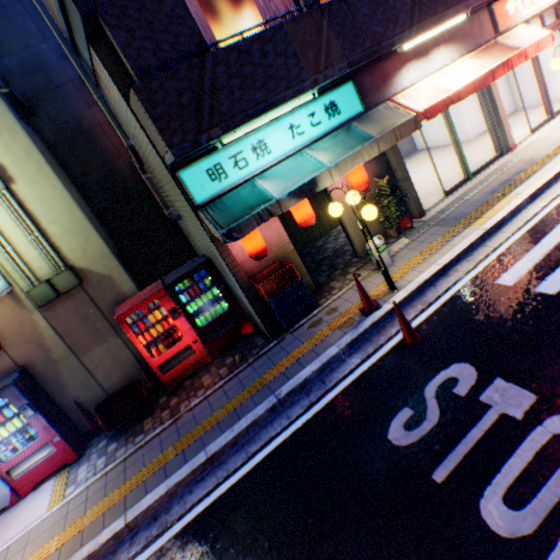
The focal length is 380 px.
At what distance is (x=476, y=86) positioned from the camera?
857 cm

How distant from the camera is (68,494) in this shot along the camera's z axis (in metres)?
7.64

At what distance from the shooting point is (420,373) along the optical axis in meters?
5.84

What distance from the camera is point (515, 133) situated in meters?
12.1

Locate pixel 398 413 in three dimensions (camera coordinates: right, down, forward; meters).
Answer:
(1.67, 1.82, 5.46)

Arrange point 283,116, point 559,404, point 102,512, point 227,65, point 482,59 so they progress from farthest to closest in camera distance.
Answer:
point 482,59 > point 283,116 > point 102,512 > point 227,65 > point 559,404

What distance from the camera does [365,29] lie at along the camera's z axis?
691 cm

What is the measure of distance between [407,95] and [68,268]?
8464mm

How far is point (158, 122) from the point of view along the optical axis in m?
5.98

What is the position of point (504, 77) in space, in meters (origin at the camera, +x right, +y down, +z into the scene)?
(8.93, -8.08, 13.93)

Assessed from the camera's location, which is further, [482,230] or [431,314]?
[482,230]

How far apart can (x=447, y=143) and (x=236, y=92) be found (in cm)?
1174

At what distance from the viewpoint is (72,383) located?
29.8 ft

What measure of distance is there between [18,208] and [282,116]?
560 cm

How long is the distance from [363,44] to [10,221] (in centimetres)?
788

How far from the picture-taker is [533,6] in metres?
9.62

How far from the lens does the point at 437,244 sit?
8.45 meters

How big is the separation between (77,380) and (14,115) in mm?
5688

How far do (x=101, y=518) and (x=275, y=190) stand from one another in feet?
20.1

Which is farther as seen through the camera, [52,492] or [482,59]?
[482,59]

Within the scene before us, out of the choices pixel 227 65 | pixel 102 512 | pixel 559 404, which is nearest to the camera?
pixel 559 404

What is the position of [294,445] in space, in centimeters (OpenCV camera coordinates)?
(24, 242, 599)

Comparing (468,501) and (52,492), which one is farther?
(52,492)
